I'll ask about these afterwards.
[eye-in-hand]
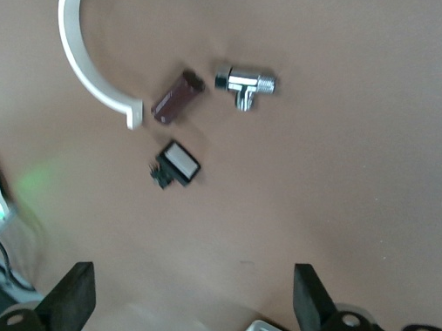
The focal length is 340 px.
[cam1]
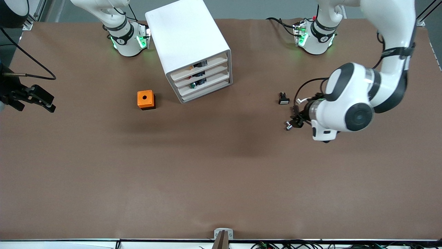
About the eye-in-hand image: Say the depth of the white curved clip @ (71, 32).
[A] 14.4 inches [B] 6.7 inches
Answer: A
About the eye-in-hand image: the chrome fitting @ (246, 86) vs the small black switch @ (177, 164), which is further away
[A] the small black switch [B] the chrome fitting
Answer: A
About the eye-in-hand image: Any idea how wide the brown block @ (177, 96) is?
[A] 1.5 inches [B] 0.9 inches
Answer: B
